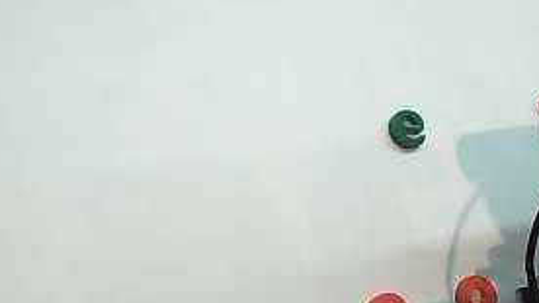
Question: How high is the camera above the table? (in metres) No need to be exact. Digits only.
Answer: 0.43

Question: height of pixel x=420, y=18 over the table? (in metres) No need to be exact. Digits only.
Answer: 0.00

